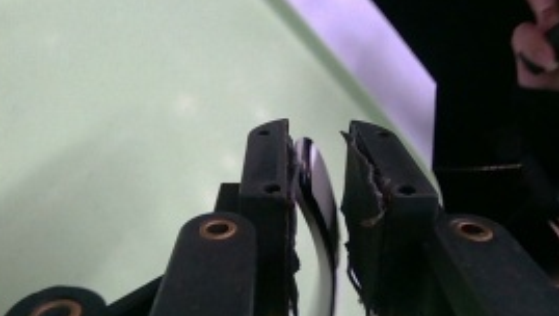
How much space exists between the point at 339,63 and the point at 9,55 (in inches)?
8.75

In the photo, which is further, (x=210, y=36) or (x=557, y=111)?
(x=557, y=111)

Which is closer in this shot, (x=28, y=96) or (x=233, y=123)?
(x=28, y=96)

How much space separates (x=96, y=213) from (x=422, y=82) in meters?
0.42

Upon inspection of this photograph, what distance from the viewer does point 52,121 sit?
15.4 cm

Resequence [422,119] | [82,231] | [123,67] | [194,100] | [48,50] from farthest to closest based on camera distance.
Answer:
[422,119] → [194,100] → [123,67] → [48,50] → [82,231]

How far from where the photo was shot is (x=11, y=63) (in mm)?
153

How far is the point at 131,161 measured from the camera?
16.9 centimetres

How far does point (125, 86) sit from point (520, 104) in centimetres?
34.3

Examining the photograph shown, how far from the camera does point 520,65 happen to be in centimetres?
37.5

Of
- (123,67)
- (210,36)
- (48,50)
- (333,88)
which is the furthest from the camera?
(333,88)

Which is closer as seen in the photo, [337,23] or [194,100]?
[194,100]

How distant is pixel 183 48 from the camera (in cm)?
22.3

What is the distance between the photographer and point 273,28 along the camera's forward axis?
0.986 ft

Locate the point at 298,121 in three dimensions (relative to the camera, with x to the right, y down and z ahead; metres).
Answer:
(0.011, -0.022, 0.266)

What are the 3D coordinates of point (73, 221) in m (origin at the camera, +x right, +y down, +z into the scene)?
(-0.065, 0.020, 0.143)

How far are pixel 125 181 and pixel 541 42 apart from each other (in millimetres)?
319

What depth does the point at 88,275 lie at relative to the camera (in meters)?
0.14

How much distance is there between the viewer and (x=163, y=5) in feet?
0.75

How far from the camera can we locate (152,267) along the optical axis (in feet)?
0.51

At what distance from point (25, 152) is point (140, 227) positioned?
0.145ft

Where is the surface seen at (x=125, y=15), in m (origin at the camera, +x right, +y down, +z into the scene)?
(-0.070, -0.065, 0.204)

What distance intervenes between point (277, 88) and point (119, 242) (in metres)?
0.15
